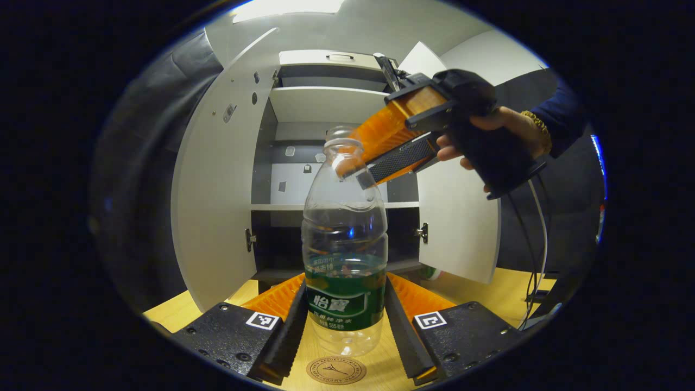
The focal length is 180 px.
Query: Tell me the distance between the camera and the bottle at (x=345, y=255).
(A) 0.039m
(B) 0.103m
(C) 0.064m
Result: (B)
Query: Tell me the distance between the camera and the cabinet at (x=290, y=180).
(A) 0.643m
(B) 1.350m
(C) 0.306m
Result: (A)
Query: Tell me the distance between the camera and the point at (x=367, y=182).
(A) 0.062m
(B) 0.032m
(C) 0.120m
Result: (C)
